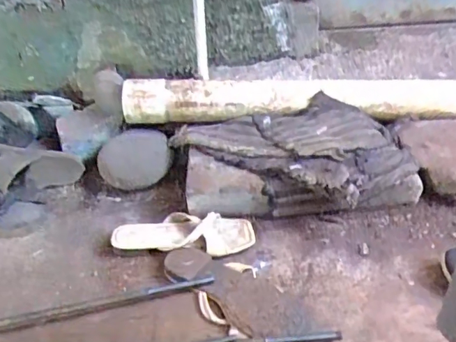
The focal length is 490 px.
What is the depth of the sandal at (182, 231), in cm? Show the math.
Opposite edges: (114, 230), (256, 240)
True size ≈ 25.0 cm
Size in pixels = √((256 - 114)² + (240 - 230)²) = 142 px
Distance from the camera = focal length · true size / size in pixels = 490 · 25.0 / 142 = 86.3 cm
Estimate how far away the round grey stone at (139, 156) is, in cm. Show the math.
Opposite edges: (96, 158), (172, 158)
True size ≈ 15.7 cm
Size in pixels = 172 - 96 = 76 px
Distance from the camera = focal length · true size / size in pixels = 490 · 15.7 / 76 = 101.2 cm
